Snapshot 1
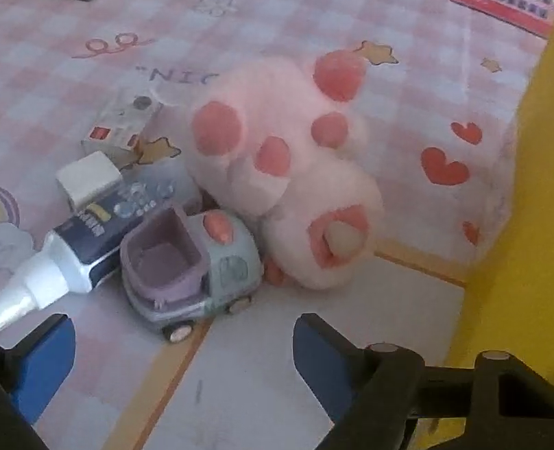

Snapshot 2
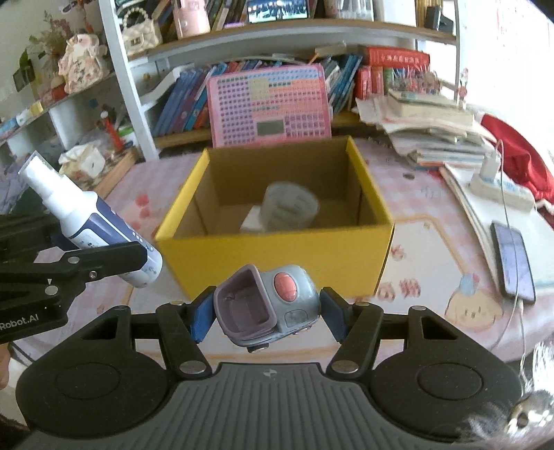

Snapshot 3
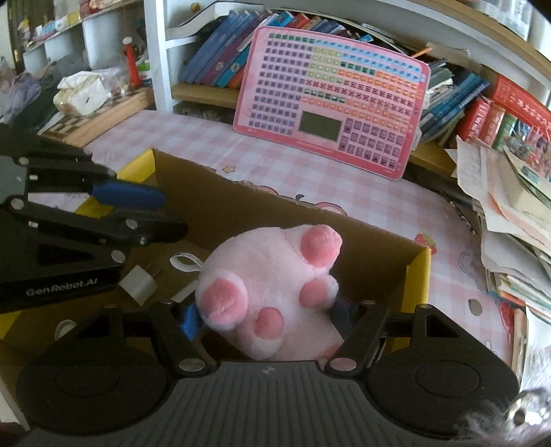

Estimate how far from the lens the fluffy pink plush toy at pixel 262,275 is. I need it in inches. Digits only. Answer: 4.5
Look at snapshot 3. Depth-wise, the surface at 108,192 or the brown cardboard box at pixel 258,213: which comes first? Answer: surface at 108,192
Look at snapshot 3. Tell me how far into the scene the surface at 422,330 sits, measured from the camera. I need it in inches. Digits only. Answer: 2.5
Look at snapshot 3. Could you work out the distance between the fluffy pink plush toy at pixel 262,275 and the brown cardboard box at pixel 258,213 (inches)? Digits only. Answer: 3.5
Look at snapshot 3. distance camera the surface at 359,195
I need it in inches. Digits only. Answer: 14.3
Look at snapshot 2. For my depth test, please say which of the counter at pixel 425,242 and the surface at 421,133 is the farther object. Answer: surface at 421,133
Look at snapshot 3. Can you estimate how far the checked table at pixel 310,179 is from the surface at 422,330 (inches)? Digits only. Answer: 13.1
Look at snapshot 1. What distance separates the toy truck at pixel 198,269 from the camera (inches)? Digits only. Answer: 7.8
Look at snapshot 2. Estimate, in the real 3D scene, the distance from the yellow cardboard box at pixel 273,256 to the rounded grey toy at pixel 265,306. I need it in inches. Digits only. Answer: 5.4
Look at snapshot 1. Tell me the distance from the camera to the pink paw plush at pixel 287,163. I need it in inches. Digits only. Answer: 8.2
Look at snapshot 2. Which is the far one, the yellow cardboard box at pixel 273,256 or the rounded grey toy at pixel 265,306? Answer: yellow cardboard box
